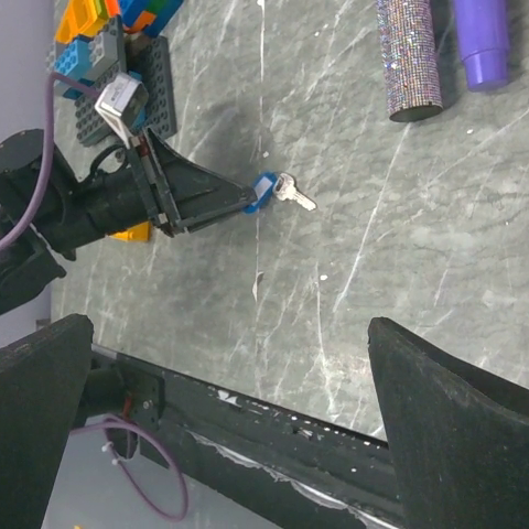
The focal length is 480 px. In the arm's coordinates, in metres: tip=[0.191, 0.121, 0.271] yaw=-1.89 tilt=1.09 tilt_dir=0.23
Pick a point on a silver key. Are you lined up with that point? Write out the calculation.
Silver key: pixel (287, 192)
Going straight down, the gripper lands at: (507, 284)
Offset right in the picture: about -0.198 m
Offset up in the picture: about 0.082 m
Picture right, in the arm's axes = (cos(yaw), sin(yaw)) = (cos(-1.89), sin(-1.89)) = (-0.314, -0.949)
Picture up, in the arm's axes = (-sin(yaw), cos(yaw)) = (0.949, -0.314)
Move = offset right * picture right + offset up * picture up = -0.198 * (-0.314, -0.949) + 0.082 * (0.949, -0.314) = (0.140, 0.162) m
Target = tip + move = (0.191, 0.121) + (0.140, 0.162) = (0.331, 0.283) m
Length of the move = sqrt(0.140^2 + 0.162^2) = 0.214 m
Lined up (within 0.02 m)? 0.214 >= 0.02, so no
